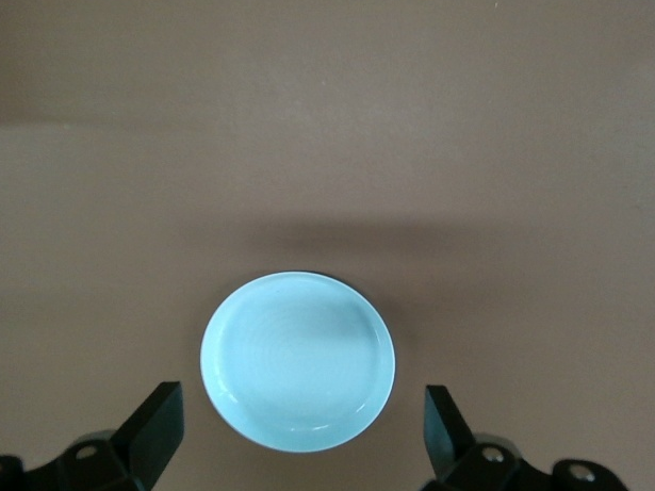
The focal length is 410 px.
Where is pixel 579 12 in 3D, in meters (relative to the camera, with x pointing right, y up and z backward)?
(0.212, 0.196, -0.339)

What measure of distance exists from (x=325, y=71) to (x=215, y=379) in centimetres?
30.2

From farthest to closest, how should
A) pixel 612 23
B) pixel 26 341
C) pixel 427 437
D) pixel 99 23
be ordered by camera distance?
pixel 26 341 > pixel 99 23 > pixel 612 23 > pixel 427 437

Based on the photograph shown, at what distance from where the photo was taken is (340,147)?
0.369 meters

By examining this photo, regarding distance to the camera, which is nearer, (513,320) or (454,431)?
(454,431)

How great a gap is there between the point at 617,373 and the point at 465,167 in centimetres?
25.1

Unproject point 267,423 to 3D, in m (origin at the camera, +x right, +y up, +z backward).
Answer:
(-0.059, -0.177, -0.409)

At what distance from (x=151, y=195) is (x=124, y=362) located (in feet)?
0.567

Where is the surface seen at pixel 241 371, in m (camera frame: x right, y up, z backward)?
(-0.084, -0.123, -0.403)

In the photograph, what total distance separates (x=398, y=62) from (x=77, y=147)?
30.1cm

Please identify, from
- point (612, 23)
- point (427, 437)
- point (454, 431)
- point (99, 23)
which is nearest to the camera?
point (454, 431)

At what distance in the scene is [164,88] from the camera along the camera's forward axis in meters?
0.368

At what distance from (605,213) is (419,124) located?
0.188 metres

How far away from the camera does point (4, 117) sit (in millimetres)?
380

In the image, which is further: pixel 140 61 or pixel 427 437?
pixel 140 61

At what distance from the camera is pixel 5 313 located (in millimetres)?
413

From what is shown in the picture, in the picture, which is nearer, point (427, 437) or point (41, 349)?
point (427, 437)

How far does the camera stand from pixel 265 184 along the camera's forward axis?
37.8cm

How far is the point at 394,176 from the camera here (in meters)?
0.371

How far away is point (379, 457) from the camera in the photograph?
0.422 metres

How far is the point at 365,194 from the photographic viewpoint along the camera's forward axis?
1.230 feet

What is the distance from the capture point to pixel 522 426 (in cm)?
40.6

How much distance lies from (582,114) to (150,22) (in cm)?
38.5
